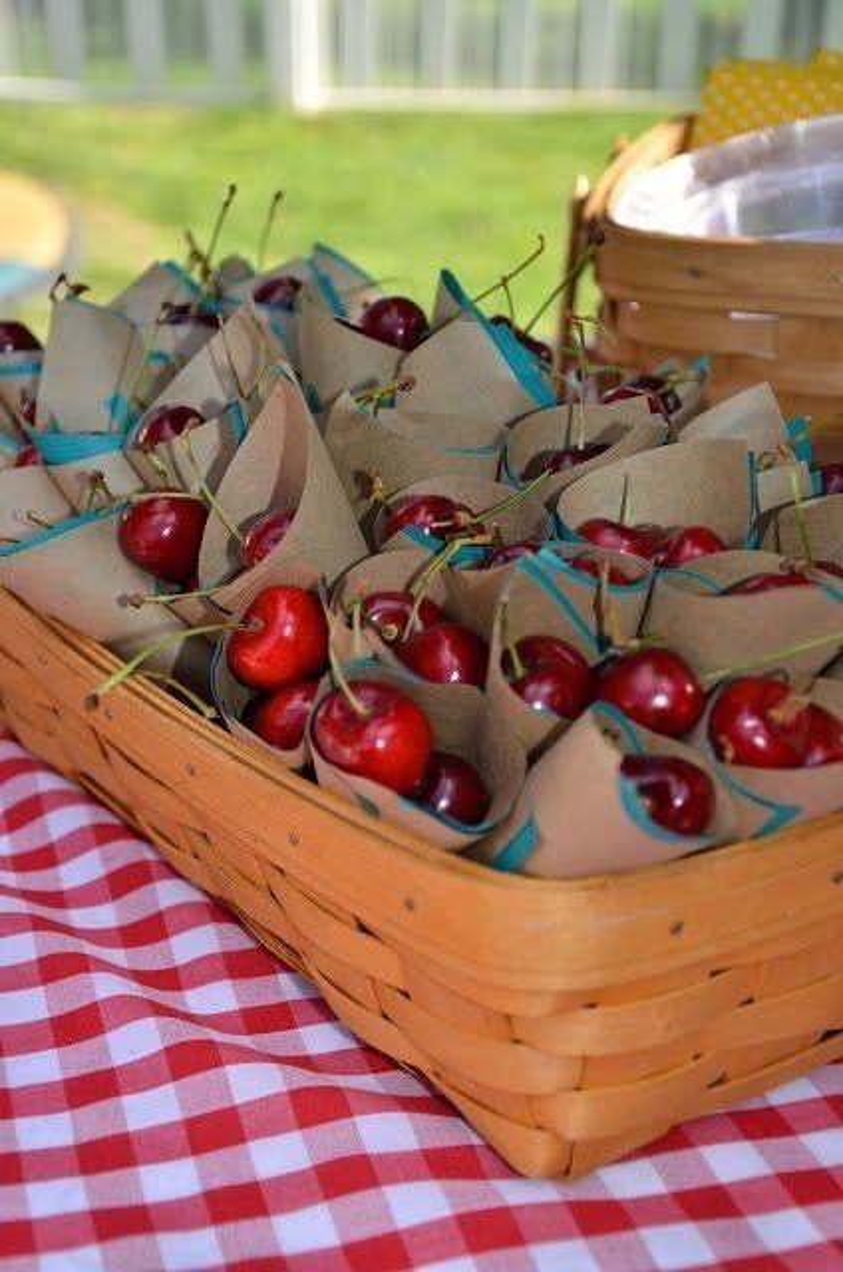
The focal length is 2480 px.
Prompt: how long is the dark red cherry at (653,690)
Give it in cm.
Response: 2.6 centimetres

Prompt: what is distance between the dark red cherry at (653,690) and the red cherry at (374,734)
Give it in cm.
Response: 6.4 centimetres

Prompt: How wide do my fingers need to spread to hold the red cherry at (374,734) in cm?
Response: 2.8 centimetres

